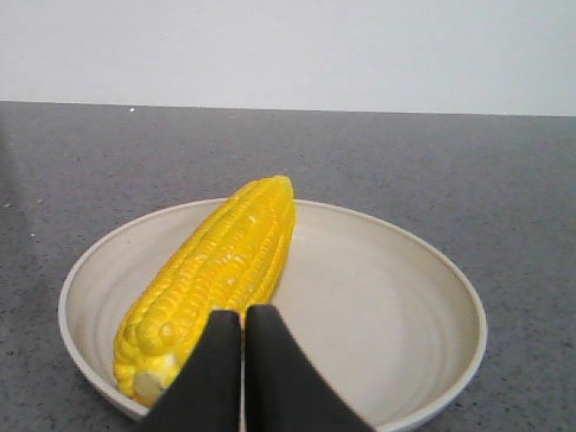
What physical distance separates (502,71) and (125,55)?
0.405m

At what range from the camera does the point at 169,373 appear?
209 mm

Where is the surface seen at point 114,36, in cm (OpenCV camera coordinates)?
(-18.5, -19.3, 60.9)

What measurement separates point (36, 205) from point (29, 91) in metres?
0.291

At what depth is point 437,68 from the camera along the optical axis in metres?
0.637

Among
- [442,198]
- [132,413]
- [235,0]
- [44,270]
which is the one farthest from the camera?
[235,0]

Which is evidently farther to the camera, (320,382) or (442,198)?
(442,198)

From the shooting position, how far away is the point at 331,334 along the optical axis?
0.280 metres

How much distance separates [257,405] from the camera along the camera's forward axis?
89 mm

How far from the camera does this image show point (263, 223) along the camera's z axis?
0.300 meters

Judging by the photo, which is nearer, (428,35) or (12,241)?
(12,241)

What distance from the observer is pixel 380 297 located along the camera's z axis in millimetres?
307

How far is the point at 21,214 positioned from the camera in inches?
15.00

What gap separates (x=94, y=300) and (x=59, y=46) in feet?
1.421

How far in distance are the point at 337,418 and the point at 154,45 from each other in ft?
1.952

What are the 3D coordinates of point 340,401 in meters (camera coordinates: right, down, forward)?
(0.007, 0.026, 0.082)

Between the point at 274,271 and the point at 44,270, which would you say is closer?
the point at 274,271

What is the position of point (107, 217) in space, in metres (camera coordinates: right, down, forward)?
(-0.121, 0.001, 0.387)

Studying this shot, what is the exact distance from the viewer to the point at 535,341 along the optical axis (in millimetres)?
298

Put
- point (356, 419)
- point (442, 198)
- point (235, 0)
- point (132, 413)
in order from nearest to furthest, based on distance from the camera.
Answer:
point (356, 419) < point (132, 413) < point (442, 198) < point (235, 0)

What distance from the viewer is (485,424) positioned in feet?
0.809

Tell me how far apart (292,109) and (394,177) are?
0.208m

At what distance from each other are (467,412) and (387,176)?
25.5cm
